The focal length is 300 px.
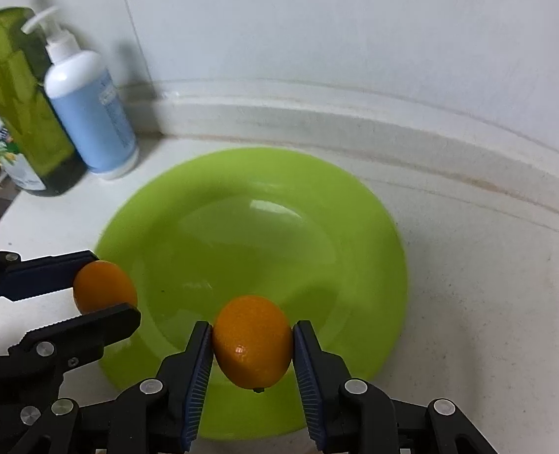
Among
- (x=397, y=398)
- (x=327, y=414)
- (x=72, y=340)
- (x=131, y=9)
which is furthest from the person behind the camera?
(x=131, y=9)

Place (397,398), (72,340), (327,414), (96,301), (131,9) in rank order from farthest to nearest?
1. (131,9)
2. (397,398)
3. (96,301)
4. (72,340)
5. (327,414)

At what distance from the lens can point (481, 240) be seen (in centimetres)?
21.7

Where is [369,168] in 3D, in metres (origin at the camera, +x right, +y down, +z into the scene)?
(0.083, -0.054, 0.269)

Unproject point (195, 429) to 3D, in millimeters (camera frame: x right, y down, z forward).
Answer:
(-22, 56, 69)

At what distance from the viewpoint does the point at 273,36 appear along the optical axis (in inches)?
8.60

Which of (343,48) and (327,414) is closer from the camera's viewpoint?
(327,414)

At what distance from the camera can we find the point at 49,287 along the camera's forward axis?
0.116m

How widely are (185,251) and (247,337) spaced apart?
0.417 ft

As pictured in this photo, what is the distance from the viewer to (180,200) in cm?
23.5

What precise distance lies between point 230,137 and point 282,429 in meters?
0.263

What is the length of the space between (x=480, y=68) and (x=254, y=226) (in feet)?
0.758

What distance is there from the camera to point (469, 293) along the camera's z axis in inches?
7.47

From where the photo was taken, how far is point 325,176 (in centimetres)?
23.6

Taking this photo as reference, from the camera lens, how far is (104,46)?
243 millimetres

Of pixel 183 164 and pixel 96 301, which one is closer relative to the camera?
pixel 96 301

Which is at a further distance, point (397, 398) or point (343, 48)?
point (343, 48)

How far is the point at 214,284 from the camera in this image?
197 mm

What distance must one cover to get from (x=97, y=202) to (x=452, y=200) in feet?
1.099

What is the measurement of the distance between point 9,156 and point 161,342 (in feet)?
0.832

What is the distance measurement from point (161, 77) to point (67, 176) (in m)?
0.146

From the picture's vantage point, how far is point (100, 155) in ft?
0.813

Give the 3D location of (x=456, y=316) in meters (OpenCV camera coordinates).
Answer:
(0.125, 0.059, 0.180)
